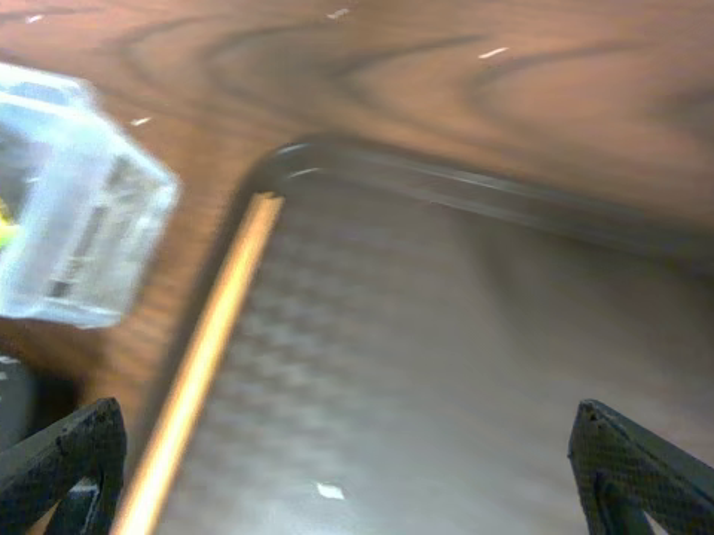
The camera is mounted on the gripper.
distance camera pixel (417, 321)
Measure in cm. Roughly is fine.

26 cm.

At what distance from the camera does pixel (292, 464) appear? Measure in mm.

258 mm.

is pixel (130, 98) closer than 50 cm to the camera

Yes.

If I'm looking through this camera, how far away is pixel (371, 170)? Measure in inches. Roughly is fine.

12 in.

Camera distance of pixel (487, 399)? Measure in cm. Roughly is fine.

24 cm.

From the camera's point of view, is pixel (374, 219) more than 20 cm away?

Yes.

